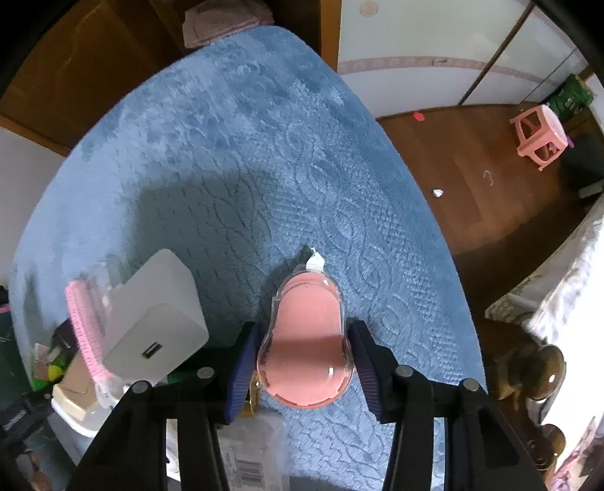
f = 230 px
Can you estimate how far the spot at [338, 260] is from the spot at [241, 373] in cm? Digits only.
7.2
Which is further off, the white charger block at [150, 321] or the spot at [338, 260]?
spot at [338, 260]
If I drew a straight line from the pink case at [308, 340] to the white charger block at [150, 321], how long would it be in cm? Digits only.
6.5
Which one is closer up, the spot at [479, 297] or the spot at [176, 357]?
spot at [176, 357]
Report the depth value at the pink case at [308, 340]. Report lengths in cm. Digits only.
9.5
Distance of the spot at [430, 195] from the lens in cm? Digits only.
76.2
